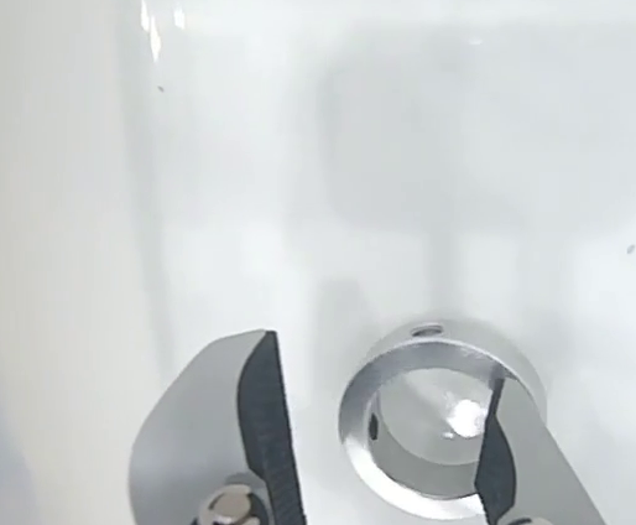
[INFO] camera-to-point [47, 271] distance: 18 centimetres
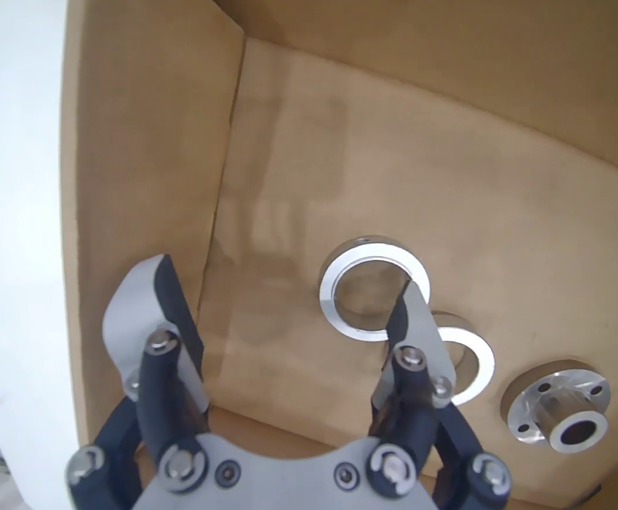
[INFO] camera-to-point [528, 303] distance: 14 centimetres
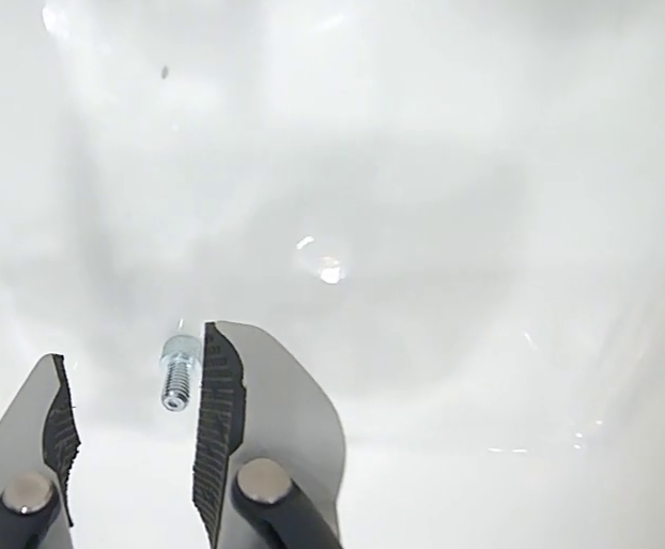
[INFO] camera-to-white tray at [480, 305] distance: 14 centimetres
